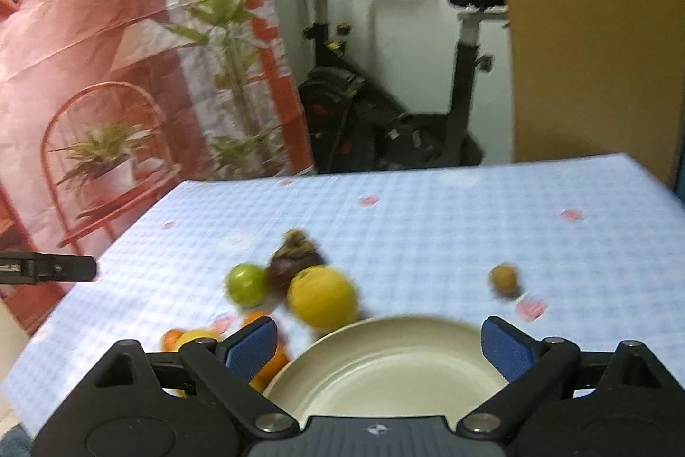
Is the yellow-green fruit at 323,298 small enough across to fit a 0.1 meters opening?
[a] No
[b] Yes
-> b
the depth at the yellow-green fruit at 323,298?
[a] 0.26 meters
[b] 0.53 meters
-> a
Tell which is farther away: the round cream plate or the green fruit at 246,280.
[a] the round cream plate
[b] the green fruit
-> b
